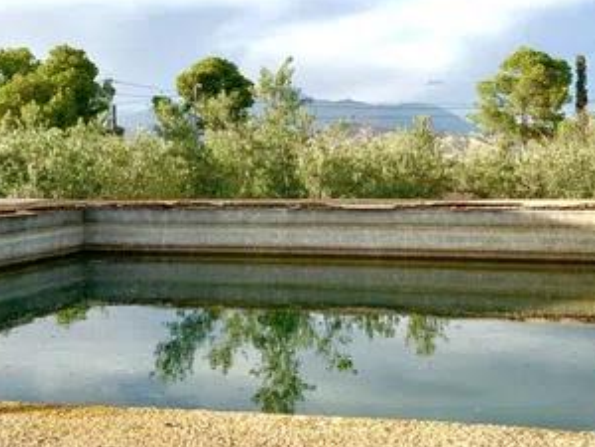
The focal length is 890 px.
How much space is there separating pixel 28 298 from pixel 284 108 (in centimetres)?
886

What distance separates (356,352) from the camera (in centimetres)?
908

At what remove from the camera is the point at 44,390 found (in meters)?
7.37

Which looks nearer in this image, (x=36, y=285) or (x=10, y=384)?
(x=10, y=384)

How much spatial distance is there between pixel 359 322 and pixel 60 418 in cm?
654

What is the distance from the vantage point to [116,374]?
315 inches

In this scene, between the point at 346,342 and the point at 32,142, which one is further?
the point at 32,142

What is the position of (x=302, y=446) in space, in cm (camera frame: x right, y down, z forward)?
(2, 91, 378)

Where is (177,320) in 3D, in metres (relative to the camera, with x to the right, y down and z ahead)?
(-1.42, 1.14, 10.71)

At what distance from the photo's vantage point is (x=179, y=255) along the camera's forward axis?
15172 millimetres

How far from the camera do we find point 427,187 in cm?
1901

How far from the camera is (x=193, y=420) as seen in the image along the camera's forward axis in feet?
13.8

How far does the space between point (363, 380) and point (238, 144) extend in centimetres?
1164

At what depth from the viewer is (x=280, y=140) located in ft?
61.6

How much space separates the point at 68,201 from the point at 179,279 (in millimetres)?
3932

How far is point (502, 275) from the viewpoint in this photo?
43.5 feet

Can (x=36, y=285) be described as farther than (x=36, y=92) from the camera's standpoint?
No

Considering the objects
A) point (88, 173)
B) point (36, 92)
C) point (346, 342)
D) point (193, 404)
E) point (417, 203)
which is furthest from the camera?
point (36, 92)

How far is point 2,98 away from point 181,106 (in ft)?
76.9

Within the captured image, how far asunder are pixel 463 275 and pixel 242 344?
4912 mm

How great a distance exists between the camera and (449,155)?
19.4 m

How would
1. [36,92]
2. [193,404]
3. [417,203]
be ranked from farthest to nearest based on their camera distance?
1. [36,92]
2. [417,203]
3. [193,404]

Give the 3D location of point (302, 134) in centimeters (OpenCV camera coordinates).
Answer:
(11, -193, 1917)
